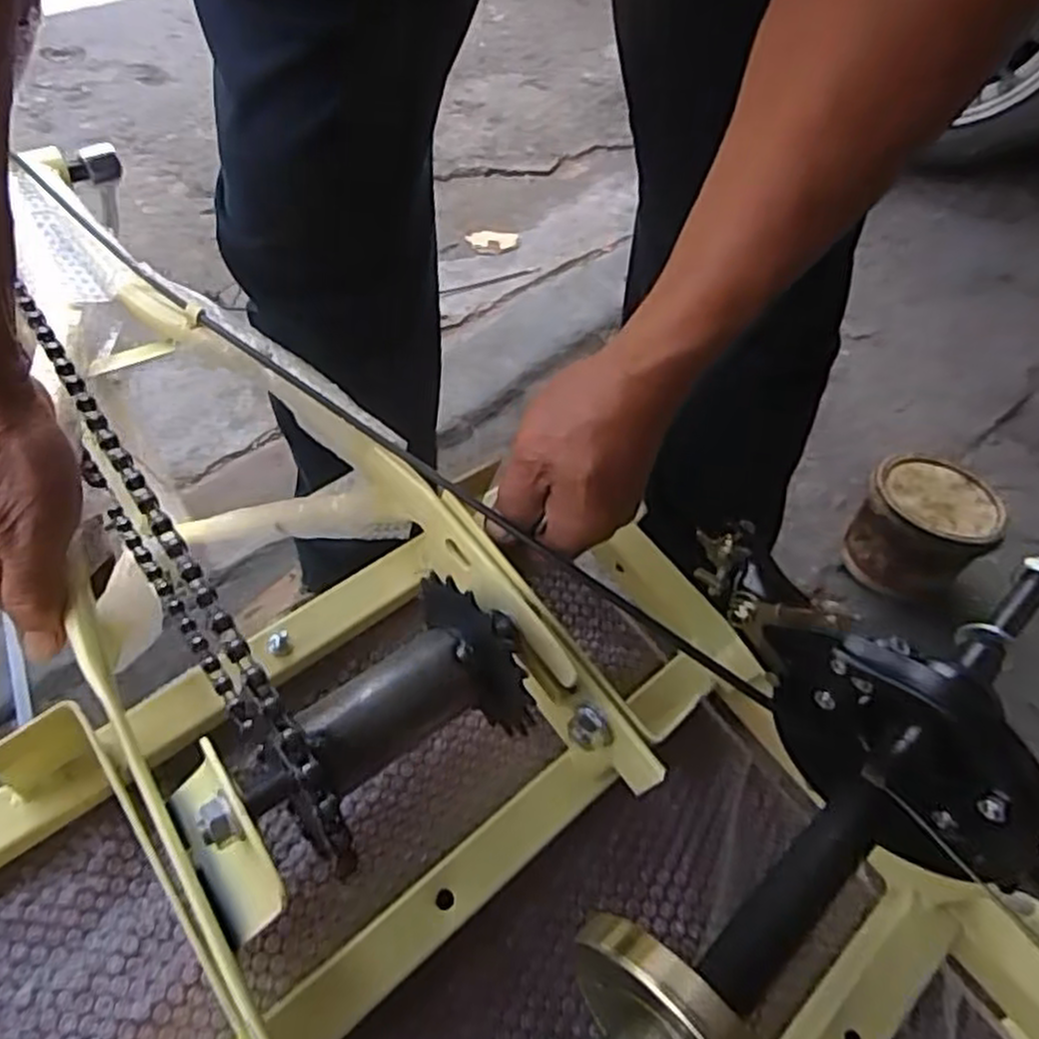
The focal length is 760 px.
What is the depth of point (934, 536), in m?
0.76
